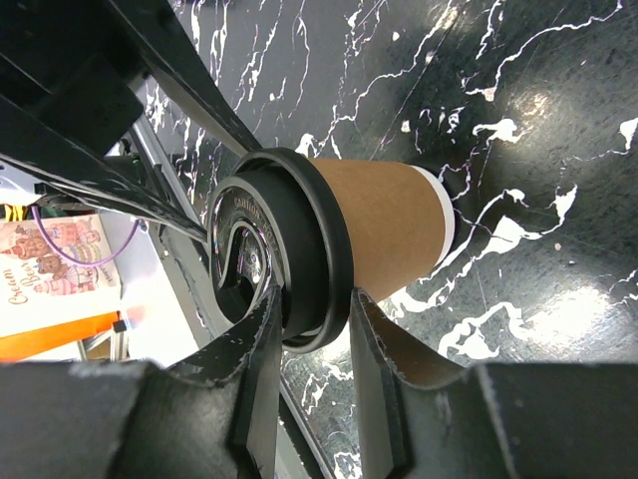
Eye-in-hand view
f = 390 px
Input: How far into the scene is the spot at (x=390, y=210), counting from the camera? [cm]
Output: The camera is 16.4 cm from the spot at (x=390, y=210).
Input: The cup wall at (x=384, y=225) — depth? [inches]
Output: Approximately 6.2 in.
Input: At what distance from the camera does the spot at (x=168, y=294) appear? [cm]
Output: 59.4 cm from the camera.
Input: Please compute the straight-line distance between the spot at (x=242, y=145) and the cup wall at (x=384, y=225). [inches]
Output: Roughly 3.1 in in a straight line.
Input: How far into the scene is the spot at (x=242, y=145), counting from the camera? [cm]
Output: About 18.7 cm from the camera.
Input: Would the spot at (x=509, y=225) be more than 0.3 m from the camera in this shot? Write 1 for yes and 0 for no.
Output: 0
